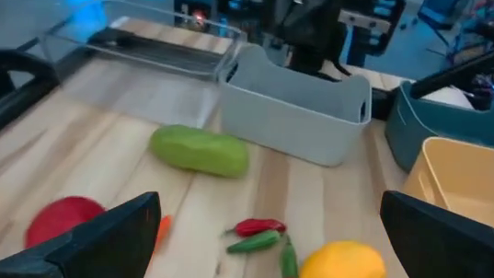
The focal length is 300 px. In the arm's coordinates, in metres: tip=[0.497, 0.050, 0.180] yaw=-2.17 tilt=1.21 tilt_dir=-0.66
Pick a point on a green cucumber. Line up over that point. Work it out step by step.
Green cucumber: pixel (199, 151)
Where the gripper would land: below the picture
Error right in the picture ≈ -0.041 m
Error up in the picture ≈ 0.188 m
Picture right, in the arm's axes = (cos(yaw), sin(yaw)) = (cos(-2.17), sin(-2.17)) = (-0.564, -0.826)
Picture up, in the arm's axes = (-sin(yaw), cos(yaw)) = (0.826, -0.564)
Move = error right * picture right + error up * picture up = -0.041 * (-0.564, -0.826) + 0.188 * (0.826, -0.564) = (0.178, -0.072) m
Target = tip + move = (0.497, 0.050) + (0.178, -0.072) = (0.675, -0.022) m
Length of the move = sqrt(0.178^2 + (-0.072)^2) = 0.192 m
Lined up before moving (within 0.02 m)? 0.192 >= 0.02, so no
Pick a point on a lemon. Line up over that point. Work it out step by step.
Lemon: pixel (343, 272)
Where the gripper would land: below the picture
Error right in the picture ≈ 0.093 m
Error up in the picture ≈ 0.052 m
Picture right, in the arm's axes = (cos(yaw), sin(yaw)) = (cos(-2.17), sin(-2.17)) = (-0.564, -0.826)
Picture up, in the arm's axes = (-sin(yaw), cos(yaw)) = (0.826, -0.564)
Move = error right * picture right + error up * picture up = 0.093 * (-0.564, -0.826) + 0.052 * (0.826, -0.564) = (-0.009, -0.106) m
Target = tip + move = (0.497, 0.050) + (-0.009, -0.106) = (0.488, -0.056) m
Length of the move = sqrt((-0.009)^2 + (-0.106)^2) = 0.106 m
Lined up before moving (within 0.02 m)? 0.106 >= 0.02, so no
